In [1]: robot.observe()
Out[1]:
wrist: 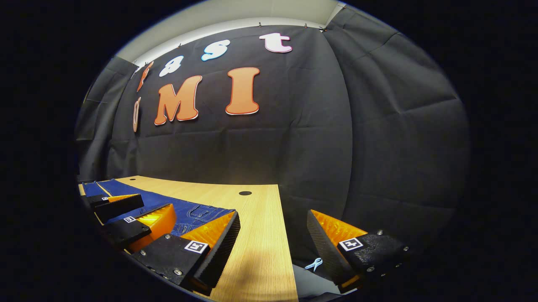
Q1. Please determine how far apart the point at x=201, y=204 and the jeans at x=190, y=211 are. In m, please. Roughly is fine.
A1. Estimated: 0.09 m.

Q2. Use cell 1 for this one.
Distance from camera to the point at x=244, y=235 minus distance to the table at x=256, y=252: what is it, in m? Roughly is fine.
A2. 0.06 m behind.

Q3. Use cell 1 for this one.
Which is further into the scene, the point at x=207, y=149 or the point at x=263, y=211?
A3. The point at x=207, y=149 is the farther one.

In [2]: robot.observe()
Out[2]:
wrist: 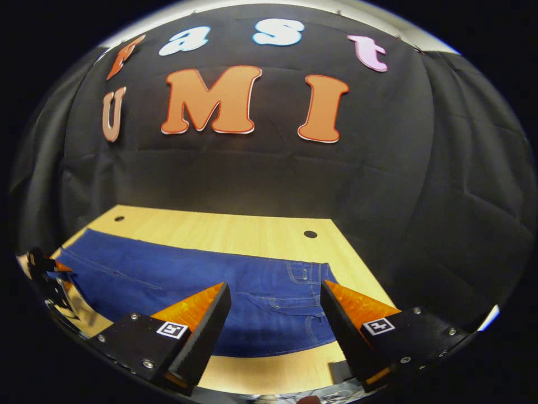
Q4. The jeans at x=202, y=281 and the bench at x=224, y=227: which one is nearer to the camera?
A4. Should be the jeans.

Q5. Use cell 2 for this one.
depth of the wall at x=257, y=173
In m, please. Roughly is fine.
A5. Estimated at 0.67 m.

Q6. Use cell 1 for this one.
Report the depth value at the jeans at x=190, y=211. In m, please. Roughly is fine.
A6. Estimated at 0.30 m.

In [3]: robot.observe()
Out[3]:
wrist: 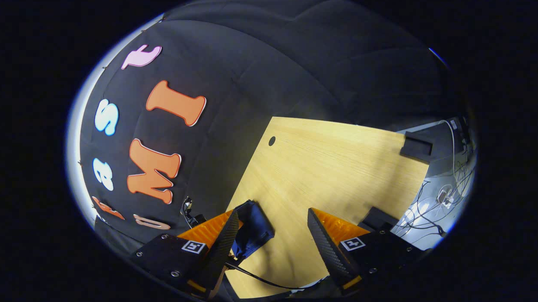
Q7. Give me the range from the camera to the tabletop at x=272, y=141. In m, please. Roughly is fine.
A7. That's 0.69 m.

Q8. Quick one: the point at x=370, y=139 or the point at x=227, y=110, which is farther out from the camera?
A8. The point at x=227, y=110 is the farther one.

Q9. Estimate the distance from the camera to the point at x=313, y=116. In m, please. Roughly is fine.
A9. The camera is 0.74 m from the point at x=313, y=116.

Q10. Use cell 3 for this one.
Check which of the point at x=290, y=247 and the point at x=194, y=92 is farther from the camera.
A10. That's the point at x=194, y=92.

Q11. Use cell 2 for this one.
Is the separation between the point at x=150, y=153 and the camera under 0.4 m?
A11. No.

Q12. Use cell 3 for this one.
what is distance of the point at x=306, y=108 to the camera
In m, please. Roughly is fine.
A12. Roughly 0.69 m from the viewpoint.

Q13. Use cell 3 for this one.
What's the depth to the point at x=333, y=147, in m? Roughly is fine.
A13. Roughly 0.38 m from the viewpoint.

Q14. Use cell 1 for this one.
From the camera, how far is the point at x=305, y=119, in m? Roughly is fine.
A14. 0.60 m or so.

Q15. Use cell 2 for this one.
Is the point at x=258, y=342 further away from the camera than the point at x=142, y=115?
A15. No.

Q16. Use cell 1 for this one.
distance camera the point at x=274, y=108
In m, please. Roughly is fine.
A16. It's about 0.61 m away.

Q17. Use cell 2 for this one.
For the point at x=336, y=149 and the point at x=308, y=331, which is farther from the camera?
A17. Looks like the point at x=336, y=149.

